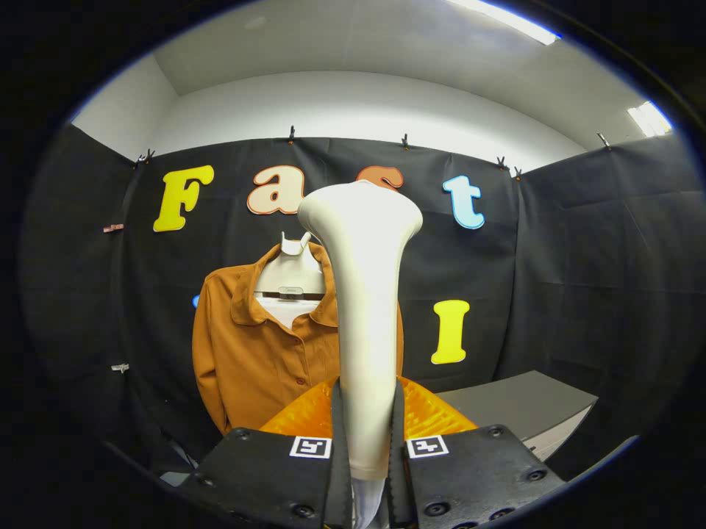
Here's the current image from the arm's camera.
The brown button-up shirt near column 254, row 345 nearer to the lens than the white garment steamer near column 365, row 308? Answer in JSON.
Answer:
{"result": false}
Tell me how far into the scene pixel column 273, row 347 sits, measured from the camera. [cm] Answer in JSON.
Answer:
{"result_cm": 40.6}
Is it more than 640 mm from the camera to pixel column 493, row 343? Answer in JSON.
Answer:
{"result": true}
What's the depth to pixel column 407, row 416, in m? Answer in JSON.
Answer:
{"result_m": 0.083}
